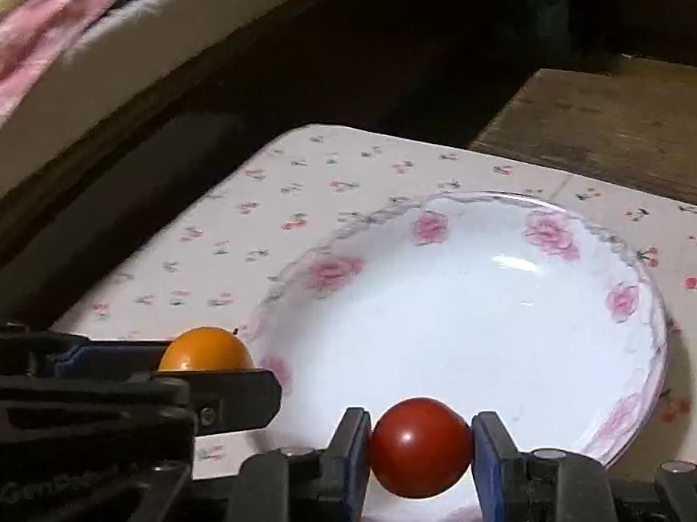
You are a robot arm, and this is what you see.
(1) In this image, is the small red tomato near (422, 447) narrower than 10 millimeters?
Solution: No.
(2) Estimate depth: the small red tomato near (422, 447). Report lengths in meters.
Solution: Approximately 0.131 meters.
